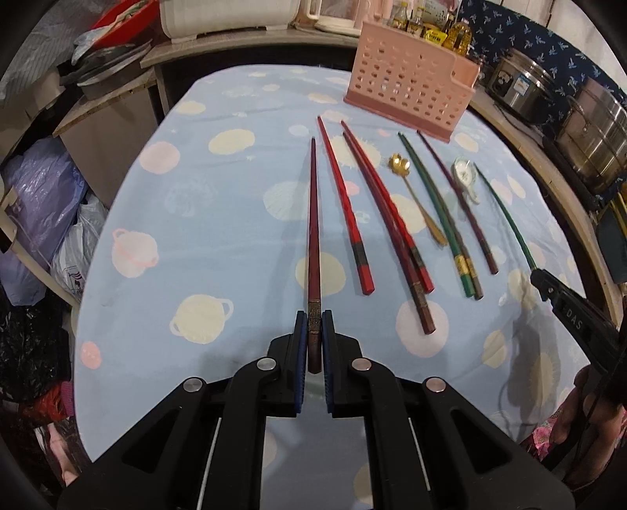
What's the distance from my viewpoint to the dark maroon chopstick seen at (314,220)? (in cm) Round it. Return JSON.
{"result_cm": 19}
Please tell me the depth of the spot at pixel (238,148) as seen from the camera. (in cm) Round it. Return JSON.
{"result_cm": 23}
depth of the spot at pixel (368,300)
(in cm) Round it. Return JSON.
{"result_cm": 16}
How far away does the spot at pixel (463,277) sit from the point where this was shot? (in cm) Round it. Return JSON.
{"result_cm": 18}
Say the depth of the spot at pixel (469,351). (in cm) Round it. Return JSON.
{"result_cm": 15}
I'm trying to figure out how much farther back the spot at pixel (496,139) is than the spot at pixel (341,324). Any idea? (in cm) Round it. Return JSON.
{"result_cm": 25}
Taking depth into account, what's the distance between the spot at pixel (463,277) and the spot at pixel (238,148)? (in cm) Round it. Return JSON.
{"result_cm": 25}
